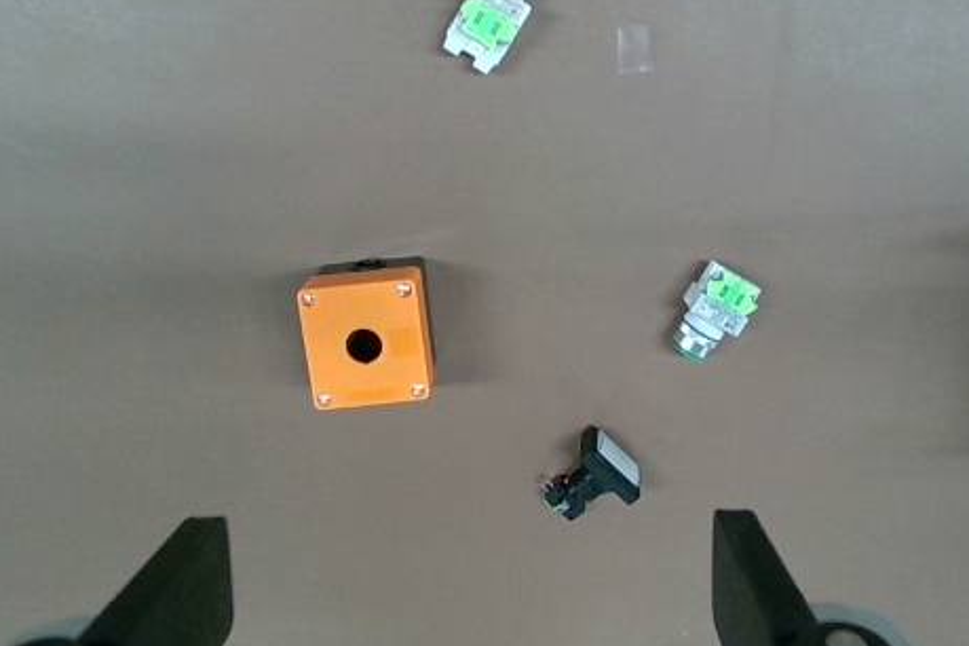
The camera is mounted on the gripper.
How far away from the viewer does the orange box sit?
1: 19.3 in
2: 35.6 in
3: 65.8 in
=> 1: 19.3 in
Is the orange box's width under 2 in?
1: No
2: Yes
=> 1: No
